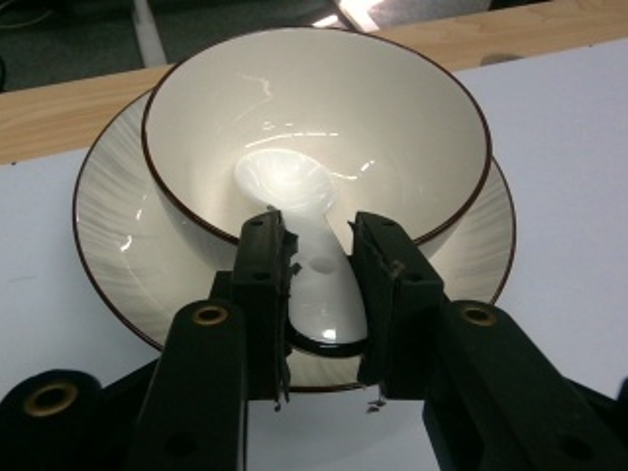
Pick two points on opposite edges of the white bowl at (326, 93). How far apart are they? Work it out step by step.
True span ≈ 11.0 cm
Edges: (144, 123), (488, 152)
Span in the image = sqrt((488 - 144)^2 + (152 - 123)^2) = 345 px
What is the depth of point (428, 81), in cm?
16.1
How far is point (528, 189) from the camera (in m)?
0.22
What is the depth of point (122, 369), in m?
0.16
